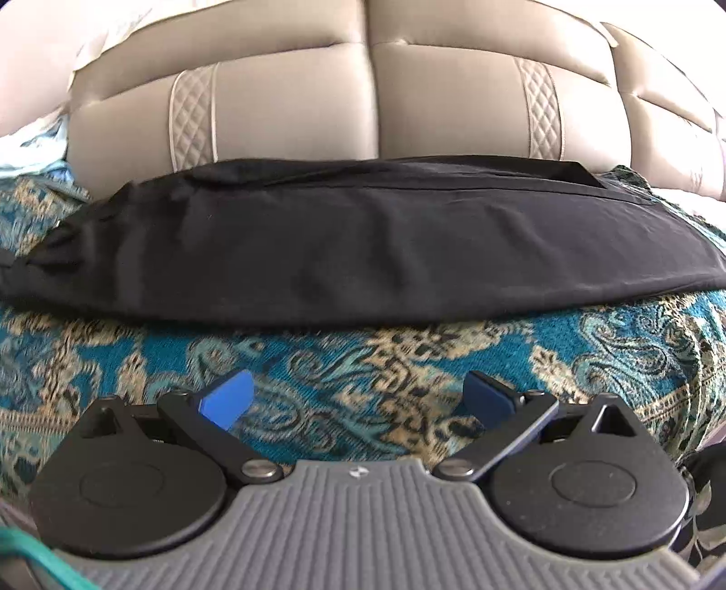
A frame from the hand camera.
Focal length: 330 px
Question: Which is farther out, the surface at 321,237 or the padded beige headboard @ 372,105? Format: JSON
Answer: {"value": "padded beige headboard @ 372,105"}

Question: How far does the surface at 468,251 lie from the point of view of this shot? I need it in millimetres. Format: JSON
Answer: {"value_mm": 209}

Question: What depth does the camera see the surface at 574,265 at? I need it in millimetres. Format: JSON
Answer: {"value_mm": 200}

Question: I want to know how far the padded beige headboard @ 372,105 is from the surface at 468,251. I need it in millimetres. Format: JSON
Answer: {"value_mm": 421}

